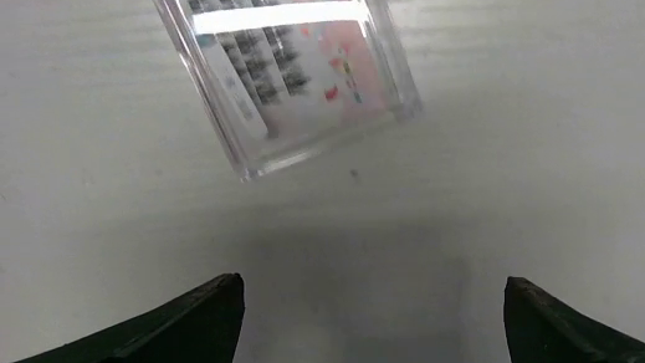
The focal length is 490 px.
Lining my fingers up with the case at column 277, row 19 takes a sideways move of 3 cm to the left.
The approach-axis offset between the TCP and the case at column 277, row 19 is 7 cm.
